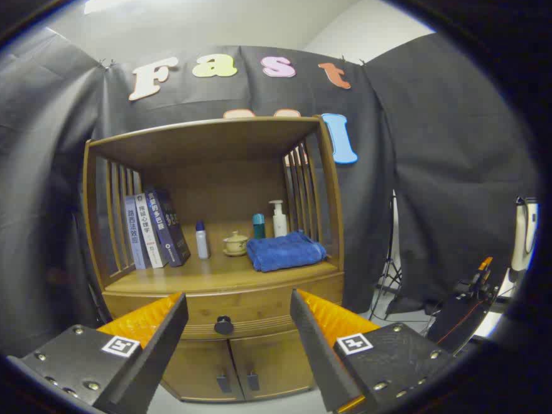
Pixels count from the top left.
[request] distance from camera to the surface at (95, 301)? Tell me briefly.
[reply] 52.5 centimetres or so.
[request] What's the distance to the surface at (297, 245) from the camera position? Tell me briefly.
[reply] About 48.9 centimetres from the camera.
[request] Please report the distance between the lens and the surface at (405, 288). Tell me briefly.
[reply] 97.6 centimetres, roughly.
[request] What's the camera depth reading for the surface at (365, 234)? Tell me briefly.
[reply] Estimated at 97.7 centimetres.
